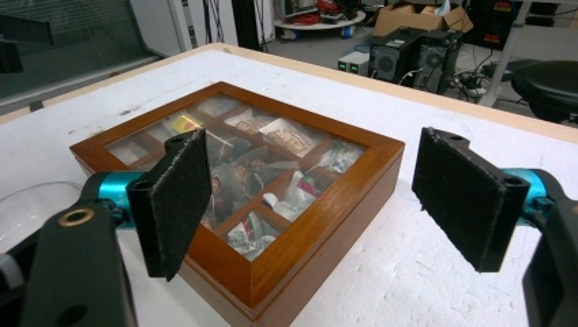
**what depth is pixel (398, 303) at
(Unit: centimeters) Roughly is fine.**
Looks like 22 centimeters.

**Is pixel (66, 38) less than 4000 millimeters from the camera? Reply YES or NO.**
YES

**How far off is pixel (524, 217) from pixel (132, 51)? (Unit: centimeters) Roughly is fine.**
286 centimeters or so.

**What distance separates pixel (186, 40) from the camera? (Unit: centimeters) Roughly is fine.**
I'd estimate 187 centimeters.

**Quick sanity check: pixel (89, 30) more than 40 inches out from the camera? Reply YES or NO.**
YES

